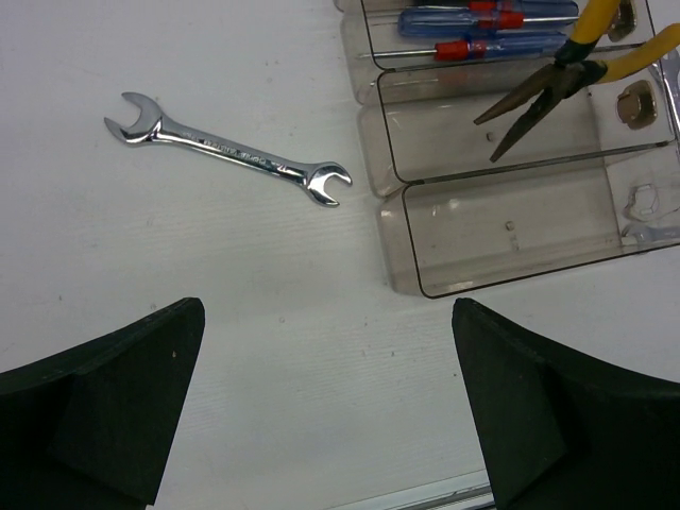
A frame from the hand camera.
If the image is covered over from the bottom upward, is the silver open-end wrench at 154,126 hidden before the screwdriver at 537,43?
Yes.
To make space for a caption beside the silver open-end wrench at 154,126, away from the screwdriver at 537,43, should the image be padded on the right or left edge?
Left.
If you subtract the horizontal image position of the screwdriver at 537,43 from that of the silver open-end wrench at 154,126, measured from the left edge, is the result positive?
No.
